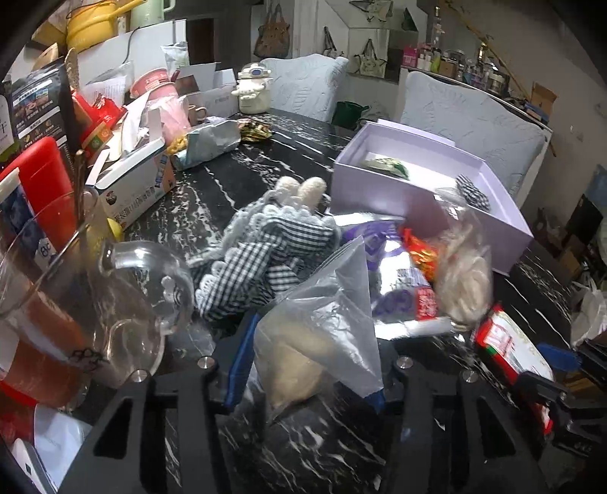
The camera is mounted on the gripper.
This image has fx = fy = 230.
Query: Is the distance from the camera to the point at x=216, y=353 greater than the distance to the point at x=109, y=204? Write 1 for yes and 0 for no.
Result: 0
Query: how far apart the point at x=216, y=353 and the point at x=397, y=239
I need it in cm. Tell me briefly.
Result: Straight line: 12.8 centimeters.
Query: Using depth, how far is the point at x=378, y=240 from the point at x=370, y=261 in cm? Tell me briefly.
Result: ~1.6 centimeters
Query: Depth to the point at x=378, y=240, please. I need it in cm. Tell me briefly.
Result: Close to 15.6 centimeters.
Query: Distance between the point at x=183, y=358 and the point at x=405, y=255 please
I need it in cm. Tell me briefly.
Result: The distance is about 16.2 centimeters.
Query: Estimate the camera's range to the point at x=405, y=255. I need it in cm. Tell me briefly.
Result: 13.8 centimeters, roughly.
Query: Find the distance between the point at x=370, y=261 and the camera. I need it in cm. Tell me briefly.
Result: 15.6 centimeters from the camera.
